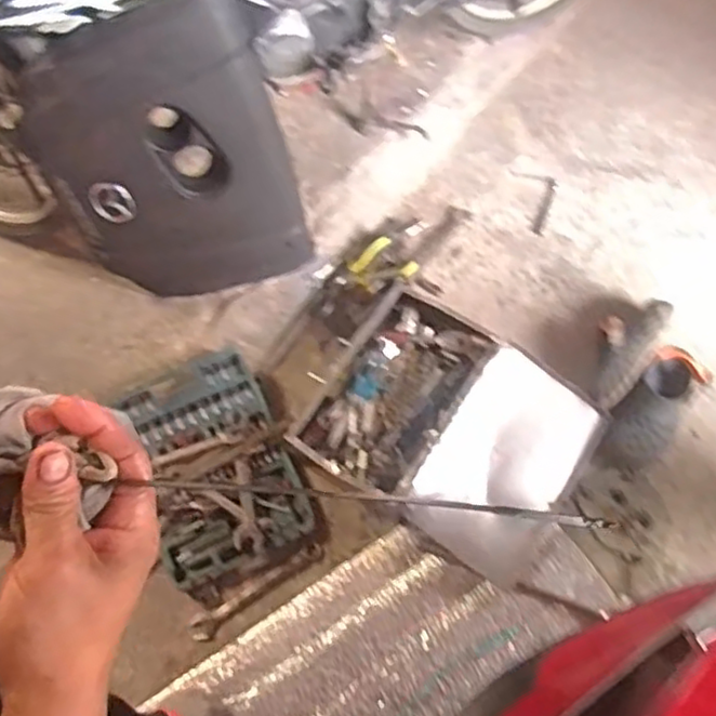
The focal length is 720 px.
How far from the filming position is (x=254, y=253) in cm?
145.8

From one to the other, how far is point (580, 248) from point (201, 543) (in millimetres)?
1005

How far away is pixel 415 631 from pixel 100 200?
0.94m

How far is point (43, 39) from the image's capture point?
113.5 cm

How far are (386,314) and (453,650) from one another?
0.63 metres

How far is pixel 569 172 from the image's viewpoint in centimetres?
168.0

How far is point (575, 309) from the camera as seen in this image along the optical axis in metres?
1.49

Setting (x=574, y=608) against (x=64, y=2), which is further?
(x=574, y=608)

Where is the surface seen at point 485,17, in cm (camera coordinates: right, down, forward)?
(27.9, -74.6, 158.0)

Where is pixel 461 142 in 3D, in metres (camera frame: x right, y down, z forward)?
(0.246, -0.514, 1.715)

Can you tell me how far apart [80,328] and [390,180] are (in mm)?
755

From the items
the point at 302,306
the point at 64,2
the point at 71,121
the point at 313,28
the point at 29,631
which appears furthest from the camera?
the point at 302,306

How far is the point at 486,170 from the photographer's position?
1.68 meters

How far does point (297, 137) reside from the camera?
1637mm

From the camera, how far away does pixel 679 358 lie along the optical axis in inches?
54.47

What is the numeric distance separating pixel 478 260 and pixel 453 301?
0.396 feet

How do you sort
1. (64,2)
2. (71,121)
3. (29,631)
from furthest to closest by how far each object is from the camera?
1. (71,121)
2. (64,2)
3. (29,631)

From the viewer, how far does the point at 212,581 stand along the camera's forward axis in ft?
4.22

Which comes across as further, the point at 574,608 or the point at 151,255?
the point at 151,255

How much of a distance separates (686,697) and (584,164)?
1.47 m

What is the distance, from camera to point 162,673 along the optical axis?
1227 mm

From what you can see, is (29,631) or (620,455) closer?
(29,631)

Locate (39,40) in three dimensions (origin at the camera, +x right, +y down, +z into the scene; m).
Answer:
(-0.501, -0.499, 1.133)
